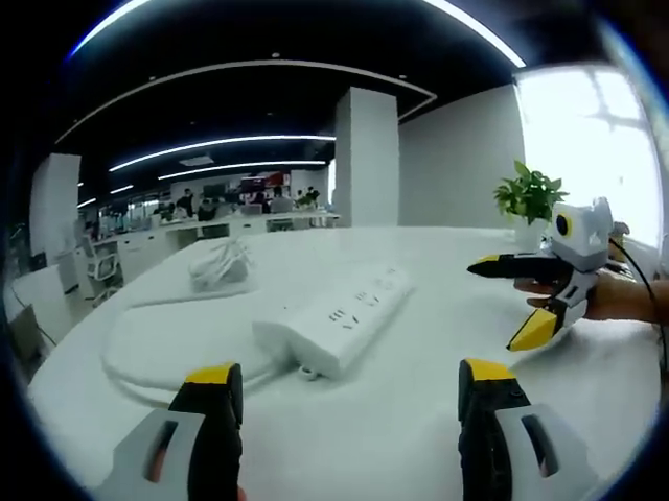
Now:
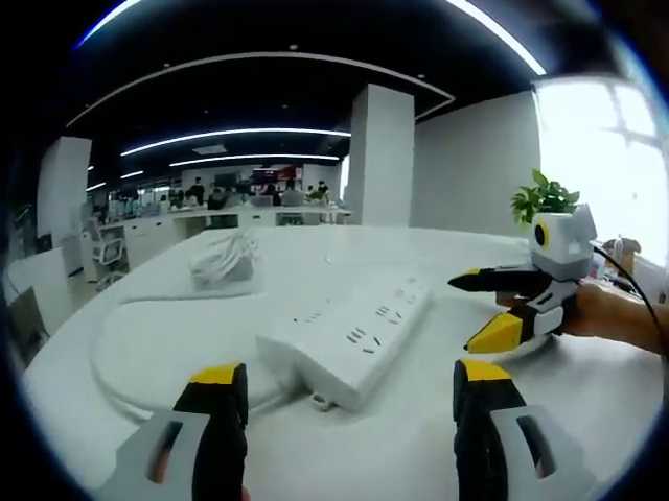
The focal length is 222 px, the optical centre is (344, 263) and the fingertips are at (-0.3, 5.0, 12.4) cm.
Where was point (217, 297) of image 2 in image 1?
[216, 297]
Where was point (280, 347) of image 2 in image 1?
[274, 329]
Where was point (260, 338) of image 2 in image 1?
[256, 324]
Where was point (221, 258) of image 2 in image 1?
[217, 261]
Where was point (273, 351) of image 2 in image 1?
[267, 335]
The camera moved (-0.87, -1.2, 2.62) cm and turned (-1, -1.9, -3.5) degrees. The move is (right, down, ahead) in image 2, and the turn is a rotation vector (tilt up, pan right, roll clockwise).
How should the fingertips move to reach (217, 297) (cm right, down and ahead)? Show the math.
In image 1: (216, 297)
Lens distortion: too large to triangulate
Estimated depth ≈ 24.4 cm
Right of the camera ≈ -16.0 cm
Down from the camera ≈ 4.3 cm
Offset = (right, down, depth) − fingertips = (-16.0, 4.3, 24.4) − (-0.3, 5.0, 12.4) = (-15.7, -0.7, 12.0) cm
Would closing now pinch that exact spot? no
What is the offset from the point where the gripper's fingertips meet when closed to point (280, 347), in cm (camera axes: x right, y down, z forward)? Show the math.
In image 1: (274, 329)
Lens distortion: too large to triangulate
Estimated depth ≈ 13.6 cm
Right of the camera ≈ -4.3 cm
Down from the camera ≈ 5.5 cm
Offset = (right, down, depth) − fingertips = (-4.3, 5.5, 13.6) − (-0.3, 5.0, 12.4) = (-4.0, 0.5, 1.2) cm
Would closing now pinch that exact spot? maybe
